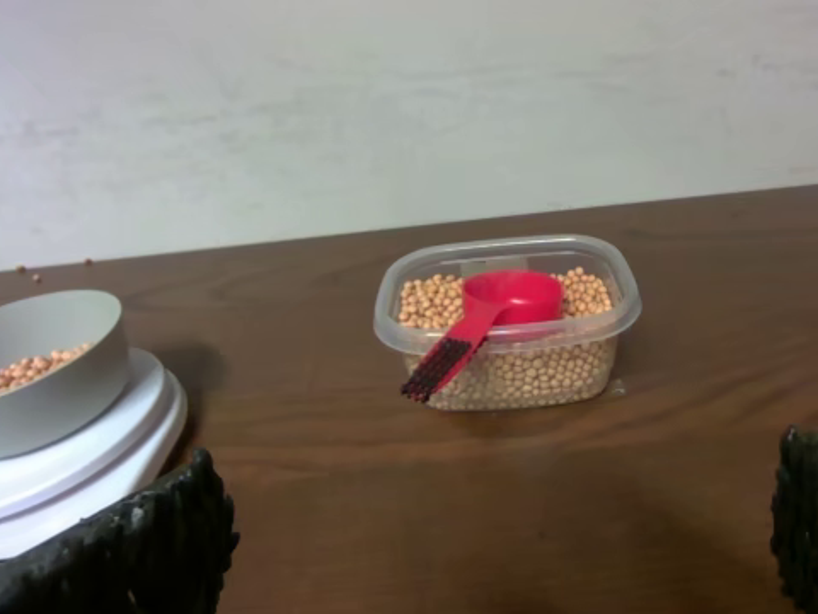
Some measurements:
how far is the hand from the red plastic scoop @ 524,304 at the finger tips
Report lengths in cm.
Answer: 23.1
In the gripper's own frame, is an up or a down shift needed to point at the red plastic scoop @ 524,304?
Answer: down
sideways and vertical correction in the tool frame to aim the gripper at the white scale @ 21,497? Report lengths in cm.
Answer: left 23.7 / down 13.3
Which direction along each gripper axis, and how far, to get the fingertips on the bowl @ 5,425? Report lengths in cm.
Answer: left 24.7 / down 10.1 / forward 15.5
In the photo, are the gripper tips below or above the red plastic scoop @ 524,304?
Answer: Below.
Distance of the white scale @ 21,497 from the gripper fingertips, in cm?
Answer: 30.5
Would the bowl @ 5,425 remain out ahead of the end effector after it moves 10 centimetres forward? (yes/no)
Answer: Yes.
